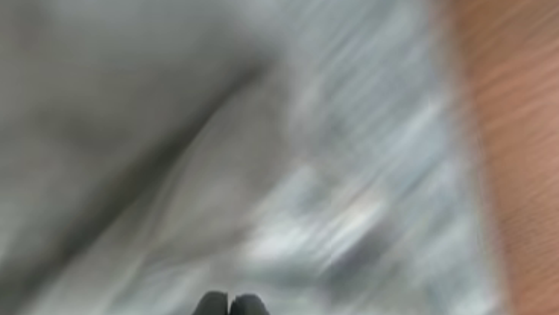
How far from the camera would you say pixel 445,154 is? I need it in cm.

Roughly 11 centimeters

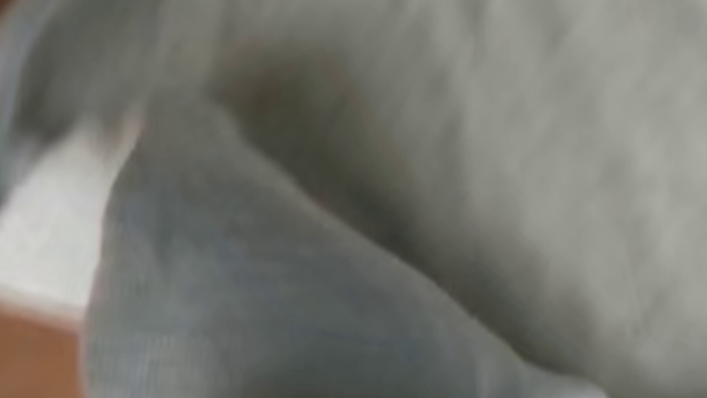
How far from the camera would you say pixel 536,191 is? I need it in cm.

Roughly 25 centimeters

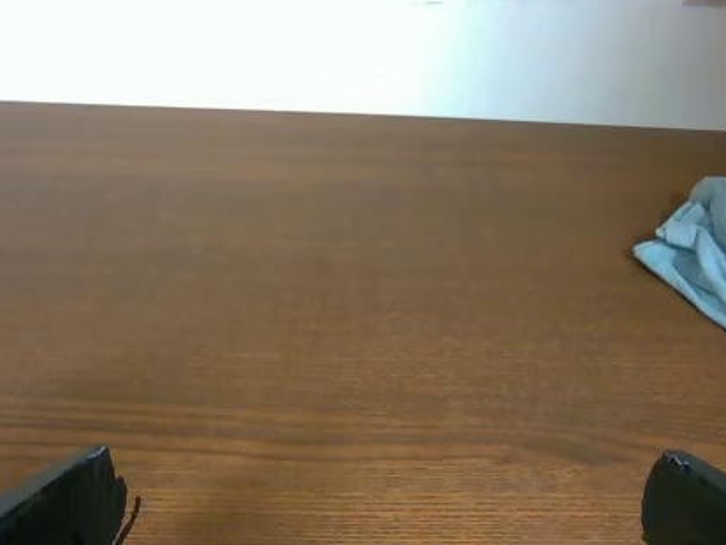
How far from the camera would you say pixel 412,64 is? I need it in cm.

Roughly 57 centimeters

